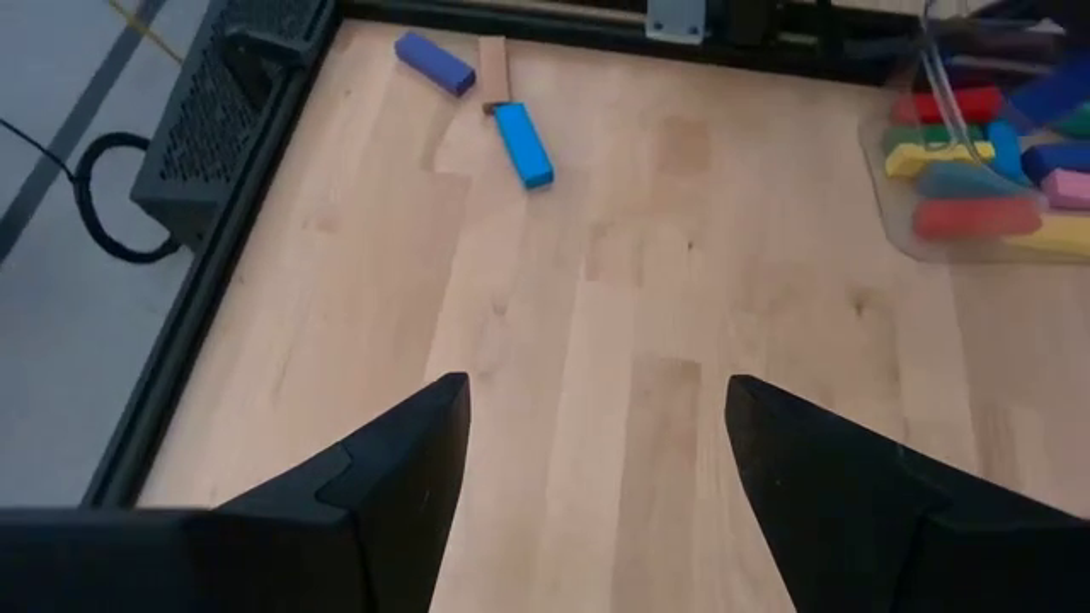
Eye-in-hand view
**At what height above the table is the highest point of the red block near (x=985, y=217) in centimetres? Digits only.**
4.0

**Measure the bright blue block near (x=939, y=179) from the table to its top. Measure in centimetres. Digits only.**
3.8

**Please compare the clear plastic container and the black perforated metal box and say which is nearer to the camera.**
clear plastic container

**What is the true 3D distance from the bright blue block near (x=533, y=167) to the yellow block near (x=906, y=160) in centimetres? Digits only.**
30.3

